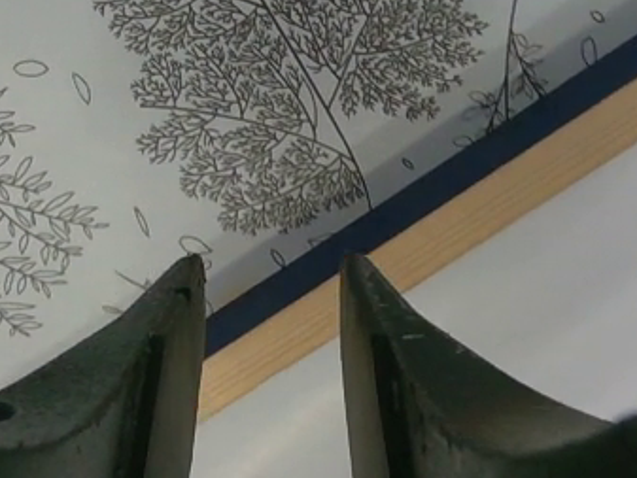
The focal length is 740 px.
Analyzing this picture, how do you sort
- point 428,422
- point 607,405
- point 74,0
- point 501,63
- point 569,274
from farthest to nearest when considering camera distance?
point 607,405 > point 569,274 > point 501,63 > point 74,0 > point 428,422

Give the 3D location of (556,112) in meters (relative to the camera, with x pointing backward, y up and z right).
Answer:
(-0.182, 0.031, 0.058)

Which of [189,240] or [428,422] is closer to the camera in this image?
[428,422]

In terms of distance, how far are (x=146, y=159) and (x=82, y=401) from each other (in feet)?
0.356

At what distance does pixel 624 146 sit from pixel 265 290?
95mm

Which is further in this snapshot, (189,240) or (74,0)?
(189,240)

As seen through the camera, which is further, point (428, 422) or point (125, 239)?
point (125, 239)

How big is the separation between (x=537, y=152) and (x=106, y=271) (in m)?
0.111

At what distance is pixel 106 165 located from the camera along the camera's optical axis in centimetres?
17.8

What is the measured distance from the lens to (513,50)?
0.184m

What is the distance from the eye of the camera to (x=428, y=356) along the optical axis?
0.096 m

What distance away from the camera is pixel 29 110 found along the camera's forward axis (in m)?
0.169

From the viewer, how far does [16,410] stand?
0.245 ft

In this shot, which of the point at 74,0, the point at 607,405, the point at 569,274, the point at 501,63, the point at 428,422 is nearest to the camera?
the point at 428,422

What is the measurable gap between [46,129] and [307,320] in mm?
78

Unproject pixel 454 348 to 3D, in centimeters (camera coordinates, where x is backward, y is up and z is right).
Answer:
(-9.9, -1.4, 1.8)

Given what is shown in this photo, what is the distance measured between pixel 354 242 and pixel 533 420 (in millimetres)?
118

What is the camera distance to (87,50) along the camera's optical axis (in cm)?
16.6

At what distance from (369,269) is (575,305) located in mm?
104

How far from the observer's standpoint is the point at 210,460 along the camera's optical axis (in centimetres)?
22.1

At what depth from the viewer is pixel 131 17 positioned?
165 millimetres

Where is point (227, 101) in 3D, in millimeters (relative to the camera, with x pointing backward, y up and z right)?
(-177, 33, -22)

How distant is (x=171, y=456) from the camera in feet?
0.328
